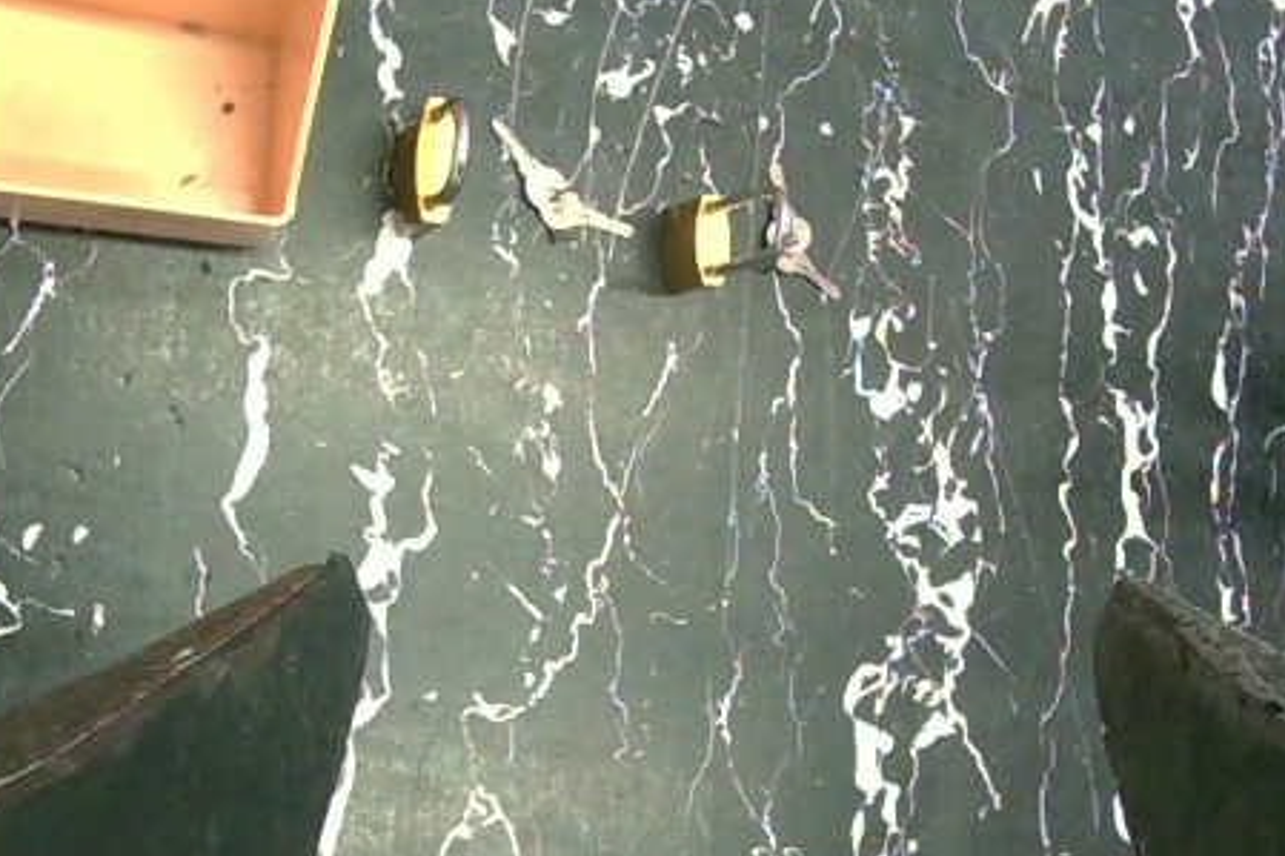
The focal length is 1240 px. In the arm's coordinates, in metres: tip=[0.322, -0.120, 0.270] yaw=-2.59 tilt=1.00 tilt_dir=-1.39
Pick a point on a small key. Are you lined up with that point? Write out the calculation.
Small key: pixel (799, 224)
Where the gripper would land if lowered vertically: (314, 513)
Gap right in the image: about 0.164 m
Gap up in the image: about 0.101 m
Image right, in the arm's axes = (cos(yaw), sin(yaw)) = (cos(-2.59), sin(-2.59)) = (-0.852, -0.524)
Image up, in the arm's axes = (-sin(yaw), cos(yaw)) = (0.524, -0.852)
Move = gap right * image right + gap up * image up = 0.164 * (-0.852, -0.524) + 0.101 * (0.524, -0.852) = (-0.087, -0.172) m
New position = tip + move = (0.322, -0.120) + (-0.087, -0.172) = (0.235, -0.292) m
Length of the move = sqrt((-0.087)^2 + (-0.172)^2) = 0.193 m
Lined up (within 0.02 m)? 0.193 >= 0.02, so no
